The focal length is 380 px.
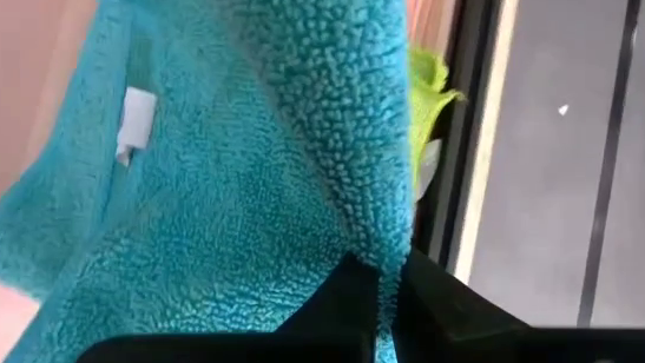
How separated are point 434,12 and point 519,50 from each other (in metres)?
1.377

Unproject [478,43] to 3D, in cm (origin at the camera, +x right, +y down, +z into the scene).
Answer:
(9.1, -8.1, 21.8)

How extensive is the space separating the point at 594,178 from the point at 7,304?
1803 millimetres

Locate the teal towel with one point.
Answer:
(235, 176)

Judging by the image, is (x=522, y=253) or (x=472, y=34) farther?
(x=522, y=253)

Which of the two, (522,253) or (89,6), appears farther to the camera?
(522,253)

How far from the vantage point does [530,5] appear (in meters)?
1.387

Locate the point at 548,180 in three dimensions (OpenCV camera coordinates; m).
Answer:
(0.863, -0.003, 1.398)

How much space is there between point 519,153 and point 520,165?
0.143 feet

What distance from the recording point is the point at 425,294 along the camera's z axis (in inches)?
2.73

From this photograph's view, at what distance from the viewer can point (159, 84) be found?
0.152 metres

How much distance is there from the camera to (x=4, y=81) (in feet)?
0.531

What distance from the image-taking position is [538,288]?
137.7 centimetres

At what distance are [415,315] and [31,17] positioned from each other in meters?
0.190

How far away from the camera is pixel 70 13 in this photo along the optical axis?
169 millimetres

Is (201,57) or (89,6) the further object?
(89,6)

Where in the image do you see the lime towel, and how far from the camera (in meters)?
(430, 80), 0.189 meters

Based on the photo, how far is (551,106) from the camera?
140.8cm

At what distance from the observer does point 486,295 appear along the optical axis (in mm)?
1305
